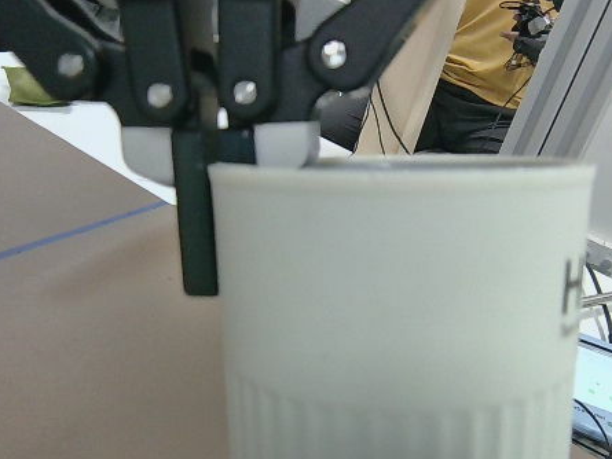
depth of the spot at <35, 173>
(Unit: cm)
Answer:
about 78.5 centimetres
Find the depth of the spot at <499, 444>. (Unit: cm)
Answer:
about 12.1 centimetres
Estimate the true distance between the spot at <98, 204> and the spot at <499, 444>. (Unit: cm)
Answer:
about 70.2 centimetres
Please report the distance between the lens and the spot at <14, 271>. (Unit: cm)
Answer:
about 61.7 centimetres
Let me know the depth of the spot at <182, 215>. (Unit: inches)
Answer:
about 5.2 inches
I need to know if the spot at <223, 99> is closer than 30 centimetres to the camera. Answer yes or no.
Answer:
yes
